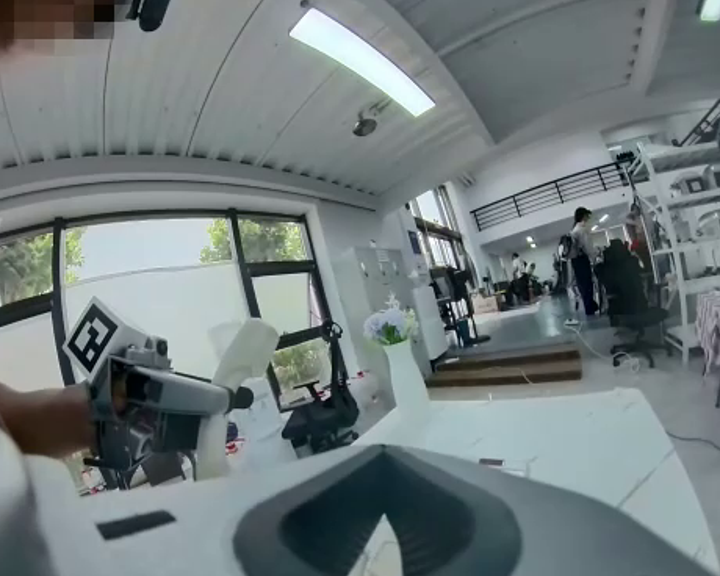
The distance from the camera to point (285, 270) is 2.81 m.
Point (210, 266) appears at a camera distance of 2.30 m.
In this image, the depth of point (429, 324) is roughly 3.12 m.
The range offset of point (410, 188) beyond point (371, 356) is 0.83 m.
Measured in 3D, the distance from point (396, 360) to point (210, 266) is 2.39 m.
